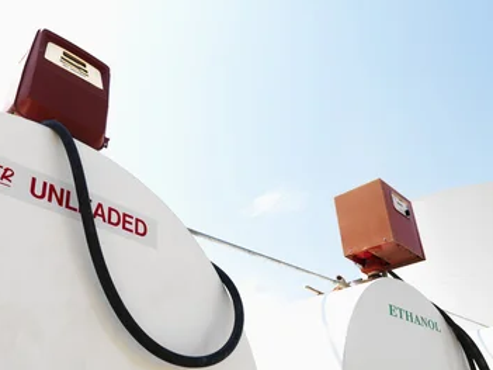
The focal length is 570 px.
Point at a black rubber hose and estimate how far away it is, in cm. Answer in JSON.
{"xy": [111, 286], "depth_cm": 119.0}
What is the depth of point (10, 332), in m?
1.099
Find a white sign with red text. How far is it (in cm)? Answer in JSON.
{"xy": [37, 189], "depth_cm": 126.6}
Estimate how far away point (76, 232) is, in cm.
127.4
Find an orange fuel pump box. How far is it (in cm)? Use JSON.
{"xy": [378, 228], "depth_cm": 250.0}
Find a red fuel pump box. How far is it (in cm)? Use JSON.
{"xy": [65, 89], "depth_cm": 150.6}
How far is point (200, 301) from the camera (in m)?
1.433
